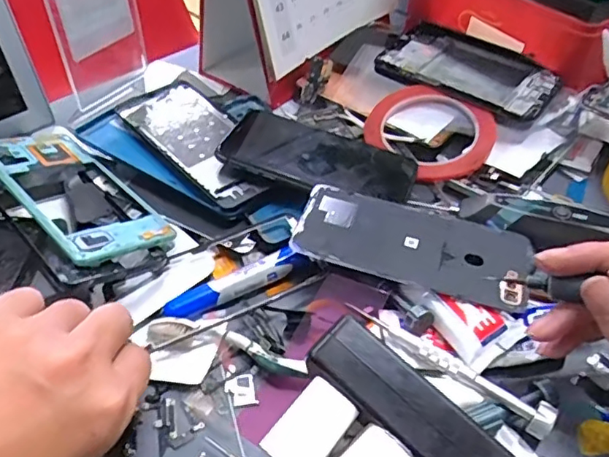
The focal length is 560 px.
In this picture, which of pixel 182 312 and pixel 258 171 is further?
pixel 258 171

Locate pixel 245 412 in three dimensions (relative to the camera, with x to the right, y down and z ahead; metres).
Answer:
(-0.034, 0.105, 0.321)

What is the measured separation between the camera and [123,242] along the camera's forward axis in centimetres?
36.8

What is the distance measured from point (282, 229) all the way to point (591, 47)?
0.331m

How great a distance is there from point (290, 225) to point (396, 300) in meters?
0.096

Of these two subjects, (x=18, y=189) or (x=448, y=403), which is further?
(x=18, y=189)

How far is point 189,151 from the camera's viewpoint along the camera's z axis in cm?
44.5

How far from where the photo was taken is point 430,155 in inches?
18.47

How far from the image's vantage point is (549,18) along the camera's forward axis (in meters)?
0.512

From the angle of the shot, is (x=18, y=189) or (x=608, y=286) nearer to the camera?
(x=608, y=286)

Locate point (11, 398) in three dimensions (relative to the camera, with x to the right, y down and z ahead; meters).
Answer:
(-0.115, 0.067, 0.221)

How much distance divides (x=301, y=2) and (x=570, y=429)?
1.334 ft

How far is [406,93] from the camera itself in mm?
496

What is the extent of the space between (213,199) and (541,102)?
0.285 metres

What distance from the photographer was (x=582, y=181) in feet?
1.522

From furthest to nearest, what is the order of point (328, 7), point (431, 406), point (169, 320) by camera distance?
point (328, 7) > point (169, 320) > point (431, 406)

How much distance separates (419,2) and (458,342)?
44.2 centimetres

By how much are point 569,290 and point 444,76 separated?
0.273 m

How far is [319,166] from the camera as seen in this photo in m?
0.426

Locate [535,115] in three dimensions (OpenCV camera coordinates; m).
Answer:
(0.191, -0.093, 0.464)

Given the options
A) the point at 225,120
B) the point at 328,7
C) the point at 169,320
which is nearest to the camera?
the point at 169,320

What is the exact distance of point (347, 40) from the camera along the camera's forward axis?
0.566 metres

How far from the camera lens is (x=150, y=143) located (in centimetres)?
44.9
